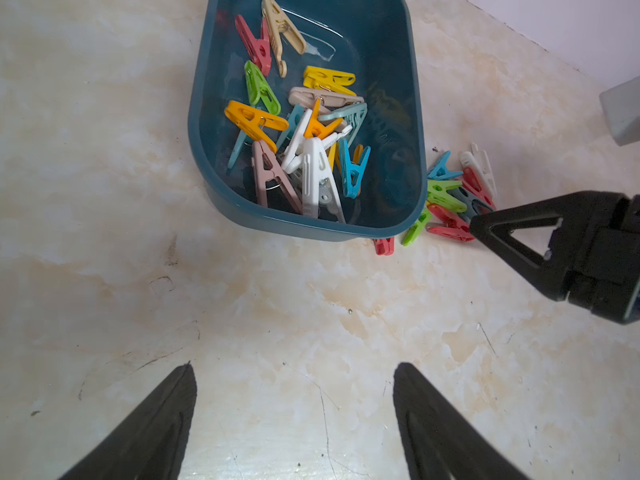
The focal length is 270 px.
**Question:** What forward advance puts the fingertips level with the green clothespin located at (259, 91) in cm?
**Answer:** approx. 17.6 cm

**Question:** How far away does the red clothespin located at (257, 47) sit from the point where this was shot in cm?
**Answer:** approx. 23.3 cm

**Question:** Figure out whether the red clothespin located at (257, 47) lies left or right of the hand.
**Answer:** left

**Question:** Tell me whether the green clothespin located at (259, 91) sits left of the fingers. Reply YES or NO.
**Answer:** YES

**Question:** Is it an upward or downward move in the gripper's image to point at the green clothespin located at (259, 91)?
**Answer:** up

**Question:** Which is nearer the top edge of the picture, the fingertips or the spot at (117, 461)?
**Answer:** the fingertips

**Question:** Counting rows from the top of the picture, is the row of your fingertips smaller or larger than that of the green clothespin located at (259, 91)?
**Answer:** larger

